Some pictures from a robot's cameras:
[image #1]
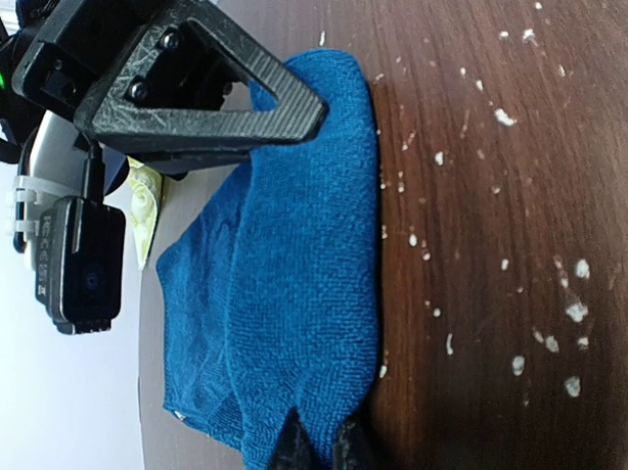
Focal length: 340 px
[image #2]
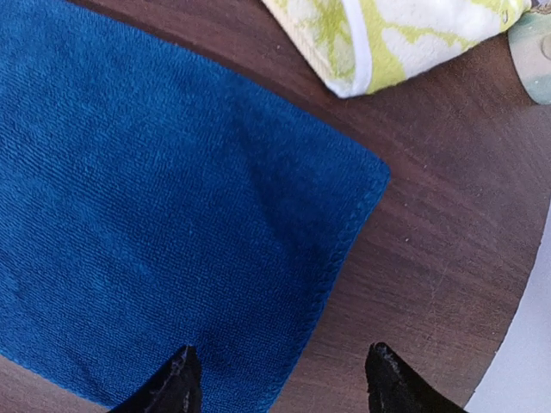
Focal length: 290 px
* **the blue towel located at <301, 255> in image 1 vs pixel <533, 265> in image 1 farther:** blue towel located at <301, 255> in image 1
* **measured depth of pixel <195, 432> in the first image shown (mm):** 218
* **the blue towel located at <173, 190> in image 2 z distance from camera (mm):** 91
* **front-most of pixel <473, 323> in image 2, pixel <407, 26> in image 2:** pixel <407, 26> in image 2
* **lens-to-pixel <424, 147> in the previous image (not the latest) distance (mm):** 92
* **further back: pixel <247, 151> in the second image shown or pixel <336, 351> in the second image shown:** pixel <336, 351> in the second image shown
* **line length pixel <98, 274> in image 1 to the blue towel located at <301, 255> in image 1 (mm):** 89
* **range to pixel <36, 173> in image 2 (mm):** 76
